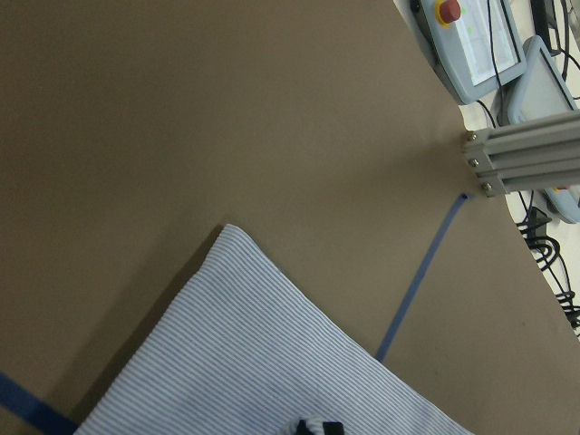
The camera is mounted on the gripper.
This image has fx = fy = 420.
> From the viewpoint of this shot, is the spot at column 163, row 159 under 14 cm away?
Nope.
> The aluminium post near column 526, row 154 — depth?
37.3 cm.
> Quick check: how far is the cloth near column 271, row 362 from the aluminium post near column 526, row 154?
29.0 cm.
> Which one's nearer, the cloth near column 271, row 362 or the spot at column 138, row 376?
The spot at column 138, row 376.
